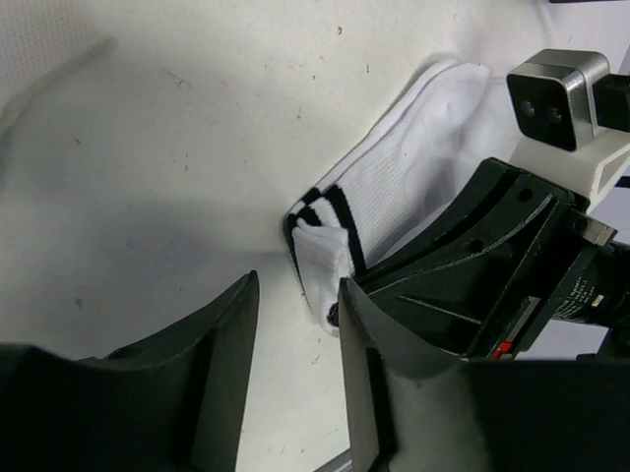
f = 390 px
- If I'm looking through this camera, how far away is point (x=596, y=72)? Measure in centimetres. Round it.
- I'd say 17 centimetres.
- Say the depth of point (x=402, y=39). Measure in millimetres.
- Roughly 191 millimetres.
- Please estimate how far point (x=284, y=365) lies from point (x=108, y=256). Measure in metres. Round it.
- Best guess: 0.12 metres.
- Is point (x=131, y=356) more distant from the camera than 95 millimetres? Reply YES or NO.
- NO
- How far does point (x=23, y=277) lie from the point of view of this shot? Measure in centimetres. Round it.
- Maybe 11 centimetres.
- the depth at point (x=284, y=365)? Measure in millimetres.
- Maybe 216 millimetres.
